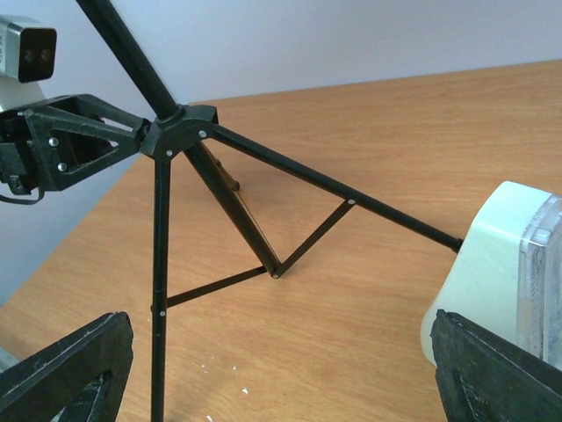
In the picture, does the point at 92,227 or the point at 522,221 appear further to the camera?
the point at 92,227

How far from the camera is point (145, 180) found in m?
0.764

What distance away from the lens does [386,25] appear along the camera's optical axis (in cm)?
59.9

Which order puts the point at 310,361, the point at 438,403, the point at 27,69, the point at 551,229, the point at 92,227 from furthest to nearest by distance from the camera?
the point at 92,227 > the point at 310,361 > the point at 438,403 > the point at 27,69 > the point at 551,229

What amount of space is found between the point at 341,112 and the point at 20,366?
2.127ft

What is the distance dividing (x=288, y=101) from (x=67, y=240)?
0.556 metres

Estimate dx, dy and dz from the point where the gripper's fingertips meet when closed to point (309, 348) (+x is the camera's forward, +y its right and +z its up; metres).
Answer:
(0.277, 0.033, -0.118)

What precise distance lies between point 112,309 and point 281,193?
31.8cm

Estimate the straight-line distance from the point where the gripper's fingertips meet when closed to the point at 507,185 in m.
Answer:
0.160

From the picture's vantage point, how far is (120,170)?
0.890 m

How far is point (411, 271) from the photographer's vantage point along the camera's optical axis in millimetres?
389

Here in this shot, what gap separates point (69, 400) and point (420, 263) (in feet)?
1.254

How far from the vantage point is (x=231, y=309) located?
446 millimetres

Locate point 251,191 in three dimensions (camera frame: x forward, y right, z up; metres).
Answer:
(0.595, -0.047, 0.030)

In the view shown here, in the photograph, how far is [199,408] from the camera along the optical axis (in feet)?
1.225

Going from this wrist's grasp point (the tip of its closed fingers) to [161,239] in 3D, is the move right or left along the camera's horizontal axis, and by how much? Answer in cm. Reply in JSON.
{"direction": "left", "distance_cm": 9.9}

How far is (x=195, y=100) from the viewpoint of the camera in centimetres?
95.5

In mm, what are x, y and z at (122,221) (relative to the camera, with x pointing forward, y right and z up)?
(684, -311, -27)

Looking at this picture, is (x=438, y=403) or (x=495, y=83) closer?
(x=438, y=403)

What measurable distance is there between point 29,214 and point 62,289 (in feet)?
0.761

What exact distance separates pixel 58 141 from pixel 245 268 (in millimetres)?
285

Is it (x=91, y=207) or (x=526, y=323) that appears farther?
(x=91, y=207)

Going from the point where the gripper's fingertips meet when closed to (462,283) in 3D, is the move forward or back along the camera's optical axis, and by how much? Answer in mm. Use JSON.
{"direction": "forward", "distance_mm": 117}

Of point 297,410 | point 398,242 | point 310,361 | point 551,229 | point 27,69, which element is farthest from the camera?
point 398,242

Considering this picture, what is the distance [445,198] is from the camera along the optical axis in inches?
17.22

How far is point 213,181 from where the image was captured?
0.323m

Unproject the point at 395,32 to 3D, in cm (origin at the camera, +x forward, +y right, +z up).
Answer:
(60.0, 20.5, 30.8)
